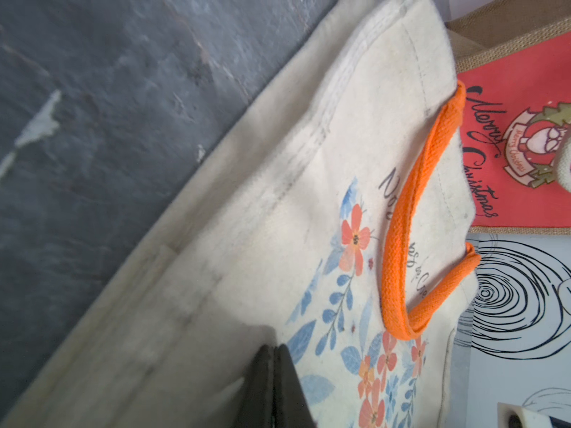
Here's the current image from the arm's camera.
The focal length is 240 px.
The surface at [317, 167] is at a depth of 10 centimetres.
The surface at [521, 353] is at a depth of 59 centimetres.
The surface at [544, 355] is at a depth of 57 centimetres.
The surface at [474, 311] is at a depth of 68 centimetres.
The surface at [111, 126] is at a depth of 6 centimetres.
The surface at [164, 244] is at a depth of 7 centimetres.
